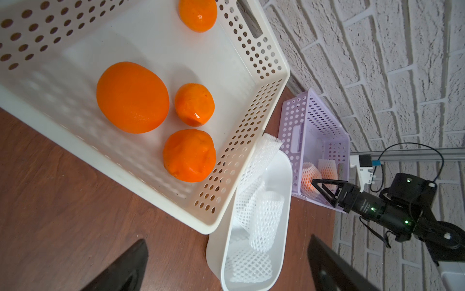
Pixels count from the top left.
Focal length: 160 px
Q1. Which direction, left or right, would the fruit at 194,104 travel in this view if relocated farther from the gripper on the same side?
A1. Left

Q2. Which of the gripper's sides, right or left, faces away from the fruit at 194,104 from the wrist camera's view?
A2. Right

